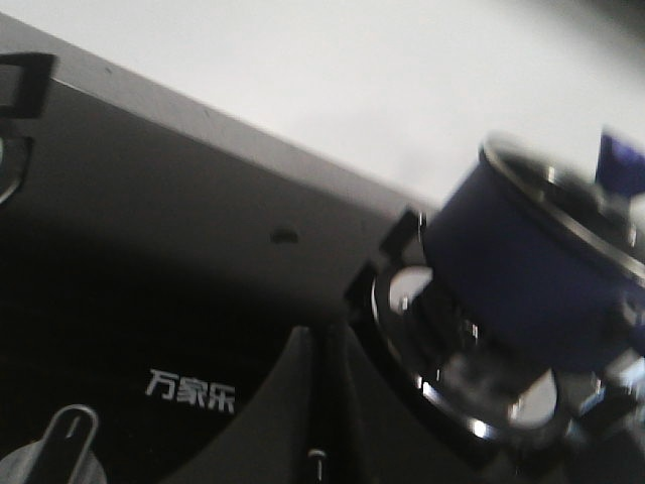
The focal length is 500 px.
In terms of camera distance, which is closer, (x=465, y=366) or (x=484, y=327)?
(x=484, y=327)

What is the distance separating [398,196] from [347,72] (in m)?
0.156

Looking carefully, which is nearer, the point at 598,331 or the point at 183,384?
the point at 183,384

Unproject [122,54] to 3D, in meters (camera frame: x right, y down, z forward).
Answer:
(-0.207, -0.172, 0.517)

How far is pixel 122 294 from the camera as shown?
0.941ft

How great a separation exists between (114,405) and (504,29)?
0.507m

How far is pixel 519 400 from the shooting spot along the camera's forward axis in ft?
1.153

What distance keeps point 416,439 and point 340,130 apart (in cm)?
53.5

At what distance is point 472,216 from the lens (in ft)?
1.035

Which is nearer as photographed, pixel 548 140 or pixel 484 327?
pixel 484 327

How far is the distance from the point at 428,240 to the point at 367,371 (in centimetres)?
27.4

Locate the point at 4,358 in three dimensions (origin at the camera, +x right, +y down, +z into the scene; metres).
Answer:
(-0.144, 0.062, 0.227)

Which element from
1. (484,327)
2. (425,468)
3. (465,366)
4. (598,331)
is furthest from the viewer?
(465,366)

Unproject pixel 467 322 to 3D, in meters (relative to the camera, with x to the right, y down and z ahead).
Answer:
(0.097, 0.067, 0.336)

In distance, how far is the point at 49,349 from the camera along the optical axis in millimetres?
241

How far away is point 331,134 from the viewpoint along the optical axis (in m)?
0.587

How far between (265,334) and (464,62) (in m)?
0.390

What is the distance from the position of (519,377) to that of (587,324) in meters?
0.071

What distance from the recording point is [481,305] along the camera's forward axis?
31.4 cm

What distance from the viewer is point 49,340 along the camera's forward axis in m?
0.244

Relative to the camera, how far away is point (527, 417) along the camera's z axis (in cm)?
34.9

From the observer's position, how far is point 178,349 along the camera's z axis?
0.900 ft

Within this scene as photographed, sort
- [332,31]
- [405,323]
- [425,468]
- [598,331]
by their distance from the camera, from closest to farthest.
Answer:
[425,468] → [598,331] → [405,323] → [332,31]
